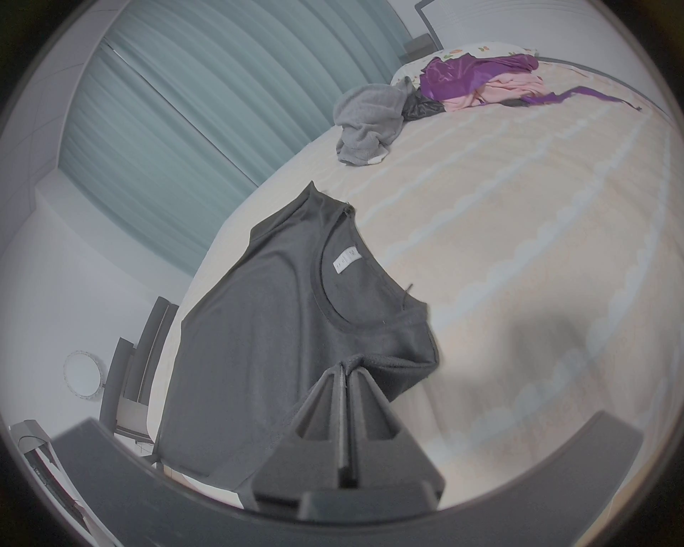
> Need depth of pixel (321,360) from the camera. Give it in millimeters. Digits only.
151
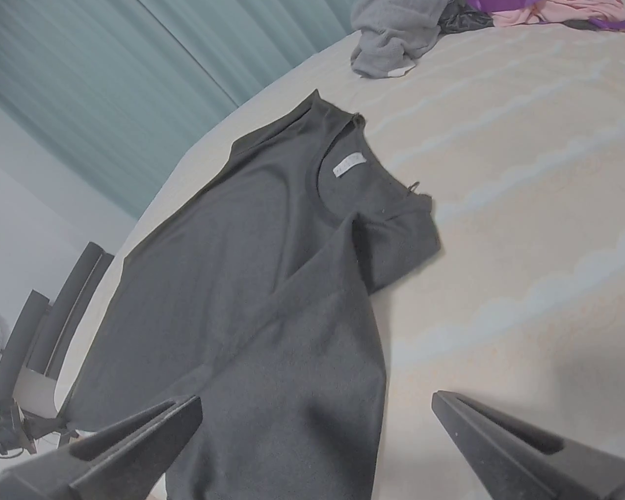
> Need depth of pixel (478,200) from the camera. Give it in millimeters. Digits only.
142
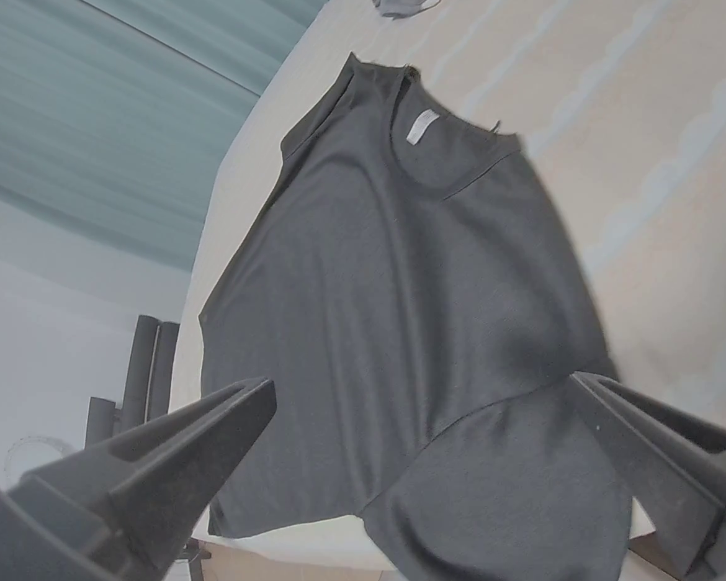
> Need depth of pixel (144,342) from the camera. Give it in millimeters. Digits only.
2078
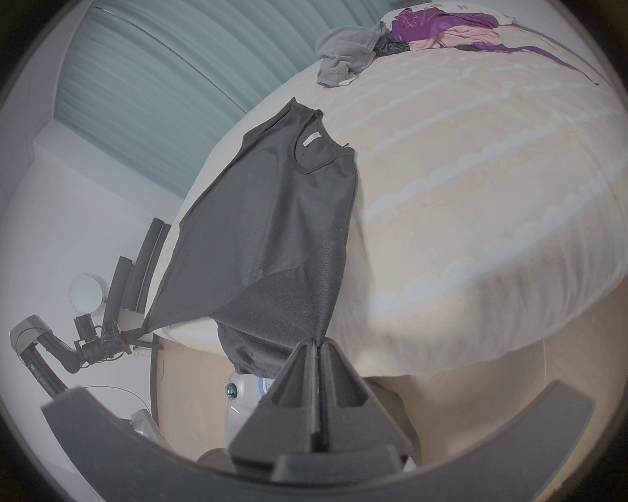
> Need depth of pixel (172,206) from the camera. Give it in millimeters. Digits only.
1963
